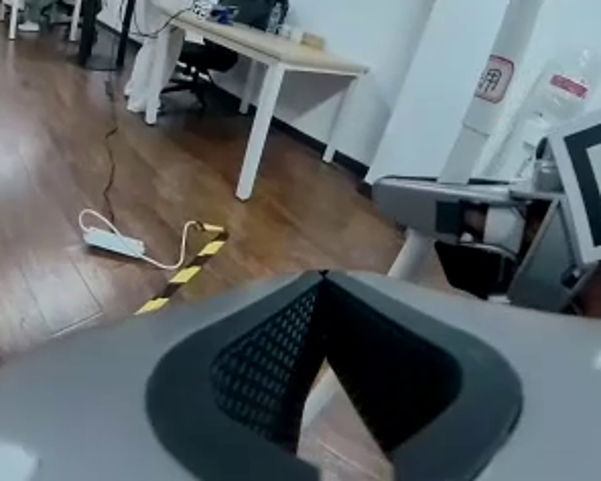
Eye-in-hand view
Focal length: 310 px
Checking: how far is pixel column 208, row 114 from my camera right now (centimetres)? Around 221.0cm
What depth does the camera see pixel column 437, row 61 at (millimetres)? Around 1356mm
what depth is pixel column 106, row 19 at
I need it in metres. Around 3.031m
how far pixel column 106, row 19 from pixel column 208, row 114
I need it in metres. Around 2.828m
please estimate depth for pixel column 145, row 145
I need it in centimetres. Around 161.2cm
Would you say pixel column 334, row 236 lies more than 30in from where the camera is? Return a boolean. True
